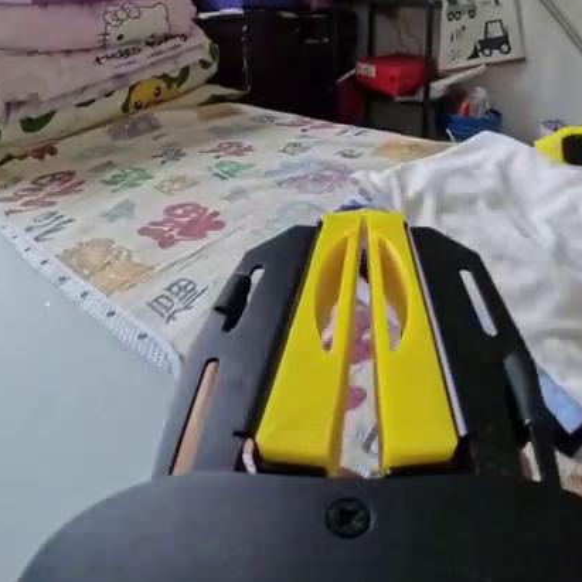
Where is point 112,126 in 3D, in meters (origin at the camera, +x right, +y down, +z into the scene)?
(-0.614, -0.512, 1.193)

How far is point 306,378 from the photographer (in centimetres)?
7.8

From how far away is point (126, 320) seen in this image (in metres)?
0.521

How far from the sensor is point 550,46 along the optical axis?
148.9cm

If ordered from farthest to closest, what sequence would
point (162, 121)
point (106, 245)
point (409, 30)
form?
point (409, 30) → point (162, 121) → point (106, 245)

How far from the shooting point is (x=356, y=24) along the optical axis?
1.994 m

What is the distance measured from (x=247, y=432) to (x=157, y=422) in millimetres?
364

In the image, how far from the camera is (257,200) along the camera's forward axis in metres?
0.802

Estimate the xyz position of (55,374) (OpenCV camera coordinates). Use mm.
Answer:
(-279, 108, 437)

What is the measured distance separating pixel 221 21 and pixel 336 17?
0.731 metres

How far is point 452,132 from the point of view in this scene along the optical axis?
1750mm

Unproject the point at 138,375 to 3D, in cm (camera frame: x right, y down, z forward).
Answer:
(-17.3, 10.0, 44.1)

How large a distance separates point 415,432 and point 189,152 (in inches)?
42.65

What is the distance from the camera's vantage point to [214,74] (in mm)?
1516

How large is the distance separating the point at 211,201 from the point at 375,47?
1938 mm

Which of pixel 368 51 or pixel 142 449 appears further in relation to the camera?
pixel 368 51

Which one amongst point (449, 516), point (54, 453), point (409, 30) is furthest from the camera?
point (409, 30)

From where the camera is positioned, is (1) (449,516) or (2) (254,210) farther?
(2) (254,210)

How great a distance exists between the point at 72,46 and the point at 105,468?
3.937 feet

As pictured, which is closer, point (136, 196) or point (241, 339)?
point (241, 339)

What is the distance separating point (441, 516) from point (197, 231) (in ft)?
2.313

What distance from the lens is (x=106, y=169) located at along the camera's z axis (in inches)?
37.58

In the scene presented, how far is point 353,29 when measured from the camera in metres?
1.987
